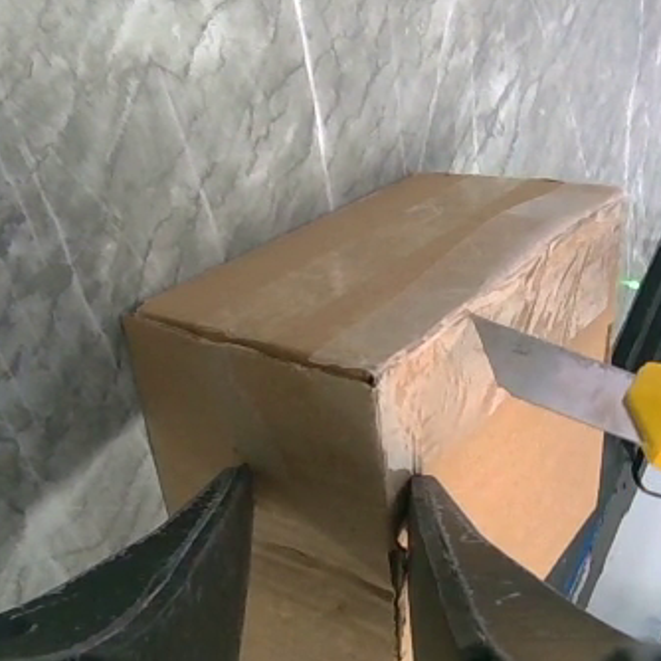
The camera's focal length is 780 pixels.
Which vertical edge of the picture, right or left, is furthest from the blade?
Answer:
left
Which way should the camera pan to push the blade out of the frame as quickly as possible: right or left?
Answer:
left
